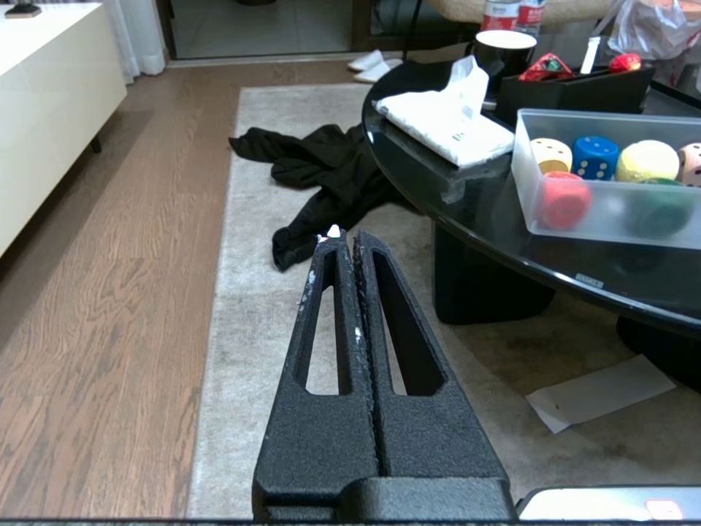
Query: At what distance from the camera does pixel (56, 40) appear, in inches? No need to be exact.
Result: 46in
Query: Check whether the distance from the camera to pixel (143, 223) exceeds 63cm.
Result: yes
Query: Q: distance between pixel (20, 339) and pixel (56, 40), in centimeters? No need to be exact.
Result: 77cm
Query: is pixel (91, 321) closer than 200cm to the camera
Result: yes
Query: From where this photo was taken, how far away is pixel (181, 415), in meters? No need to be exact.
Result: 0.82m
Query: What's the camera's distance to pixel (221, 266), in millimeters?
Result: 1115mm
